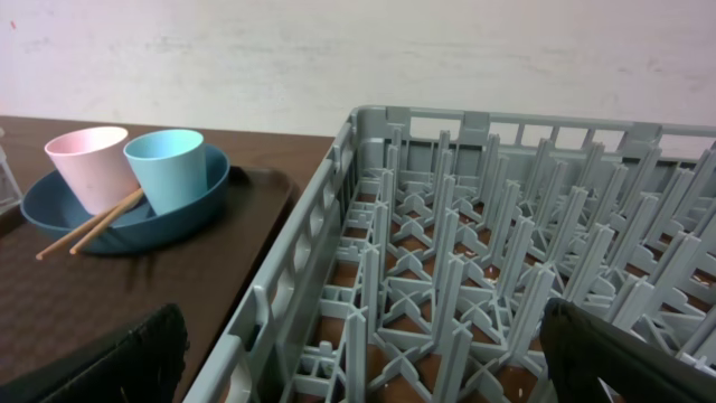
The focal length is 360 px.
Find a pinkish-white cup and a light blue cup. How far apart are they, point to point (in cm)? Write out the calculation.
Pinkish-white cup: pixel (85, 152), depth ≈ 35.6 cm
Light blue cup: pixel (175, 174), depth ≈ 36.2 cm
Gap across the image ≈ 8.9 cm
Depth gap = 36.2 - 35.6 = 0.6 cm
Distance = √(gap across the image² + depth gap²) = √(8.9² + 0.6²) = 8.9 cm
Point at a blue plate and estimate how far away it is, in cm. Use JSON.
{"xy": [142, 230], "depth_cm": 33.3}
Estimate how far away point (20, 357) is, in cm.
26.3
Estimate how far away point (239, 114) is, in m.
0.63
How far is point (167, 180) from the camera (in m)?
0.36
